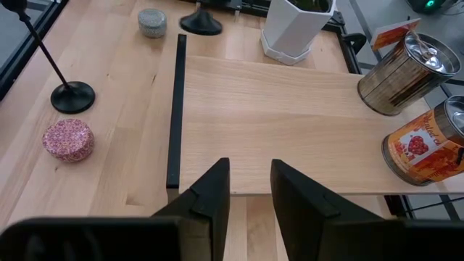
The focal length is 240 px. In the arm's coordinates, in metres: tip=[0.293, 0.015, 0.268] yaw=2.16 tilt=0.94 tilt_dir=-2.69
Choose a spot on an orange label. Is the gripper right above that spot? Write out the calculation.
Orange label: at (423, 151)
Where the gripper would land: (203, 243)
Offset right in the image: about 0.221 m
Offset up in the image: about 0.076 m
Image right, in the arm's axes = (cos(yaw), sin(yaw)) = (cos(2.16), sin(2.16)) = (-0.556, 0.831)
Image up, in the arm's axes = (-sin(yaw), cos(yaw)) = (-0.831, -0.556)
Move = offset right * image right + offset up * image up = 0.221 * (-0.556, 0.831) + 0.076 * (-0.831, -0.556) = (-0.186, 0.141) m
Target = tip + move = (0.293, 0.015) + (-0.186, 0.141) = (0.107, 0.156) m
Distance to move = sqrt((-0.186)^2 + 0.141^2) = 0.233 m
Lined up (within 0.02 m)? 0.233 >= 0.02, so no
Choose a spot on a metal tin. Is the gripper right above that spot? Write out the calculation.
Metal tin: at (421, 62)
Where the gripper would land: (203, 243)
Offset right in the image: about 0.239 m
Offset up in the image: about 0.183 m
Image right, in the arm's axes = (cos(yaw), sin(yaw)) = (cos(2.16), sin(2.16)) = (-0.556, 0.831)
Image up, in the arm's axes = (-sin(yaw), cos(yaw)) = (-0.831, -0.556)
Move = offset right * image right + offset up * image up = 0.239 * (-0.556, 0.831) + 0.183 * (-0.831, -0.556) = (-0.285, 0.097) m
Target = tip + move = (0.293, 0.015) + (-0.285, 0.097) = (0.008, 0.112) m
Distance to move = sqrt((-0.285)^2 + 0.097^2) = 0.301 m
Lined up (within 0.02 m)? 0.301 >= 0.02, so no
